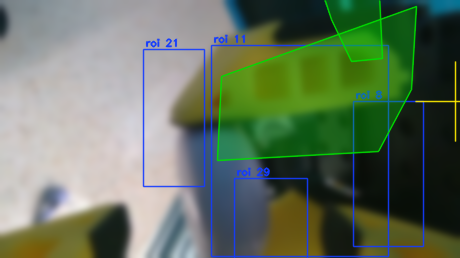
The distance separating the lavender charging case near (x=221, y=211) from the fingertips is 0.019m.
